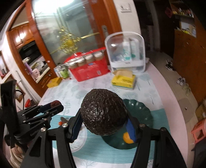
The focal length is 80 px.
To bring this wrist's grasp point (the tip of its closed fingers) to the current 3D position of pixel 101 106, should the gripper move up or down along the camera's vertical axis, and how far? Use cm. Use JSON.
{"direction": "up", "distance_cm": 1.7}

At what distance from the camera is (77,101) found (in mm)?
498

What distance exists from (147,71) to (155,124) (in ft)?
1.298

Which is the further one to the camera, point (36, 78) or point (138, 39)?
point (36, 78)

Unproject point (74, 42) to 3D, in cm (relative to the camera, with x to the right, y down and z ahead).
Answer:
(-27.0, -43.4, 60.8)

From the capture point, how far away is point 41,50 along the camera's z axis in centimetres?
61.3

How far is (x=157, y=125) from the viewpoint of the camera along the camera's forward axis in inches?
10.24

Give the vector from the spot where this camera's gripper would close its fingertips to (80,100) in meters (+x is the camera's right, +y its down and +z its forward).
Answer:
(-0.154, 0.042, 0.366)

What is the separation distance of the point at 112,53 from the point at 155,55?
2.498 metres

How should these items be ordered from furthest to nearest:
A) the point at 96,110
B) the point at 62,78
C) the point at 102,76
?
the point at 62,78 → the point at 102,76 → the point at 96,110

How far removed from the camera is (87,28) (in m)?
0.531

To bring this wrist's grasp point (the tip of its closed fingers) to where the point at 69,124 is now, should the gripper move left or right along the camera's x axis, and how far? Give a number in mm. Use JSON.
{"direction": "left", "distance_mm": 39}

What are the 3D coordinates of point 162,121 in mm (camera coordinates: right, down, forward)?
(266, 147, 262)

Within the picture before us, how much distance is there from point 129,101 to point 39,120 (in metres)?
0.364

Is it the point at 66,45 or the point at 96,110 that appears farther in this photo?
the point at 66,45

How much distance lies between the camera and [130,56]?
475 mm

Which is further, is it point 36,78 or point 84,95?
point 36,78

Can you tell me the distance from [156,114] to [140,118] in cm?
8.6

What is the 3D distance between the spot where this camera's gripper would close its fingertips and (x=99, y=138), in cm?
25.1

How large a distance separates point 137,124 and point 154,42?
3390 millimetres

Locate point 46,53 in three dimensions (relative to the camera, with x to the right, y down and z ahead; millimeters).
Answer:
(-637, -394, 653)

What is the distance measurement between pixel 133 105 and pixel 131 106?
0.49 inches

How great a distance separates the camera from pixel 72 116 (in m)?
0.423

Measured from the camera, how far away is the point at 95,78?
621 millimetres

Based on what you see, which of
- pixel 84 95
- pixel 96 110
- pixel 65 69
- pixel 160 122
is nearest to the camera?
pixel 96 110

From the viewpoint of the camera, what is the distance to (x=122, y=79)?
44.5 cm

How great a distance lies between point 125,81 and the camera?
1.422 ft
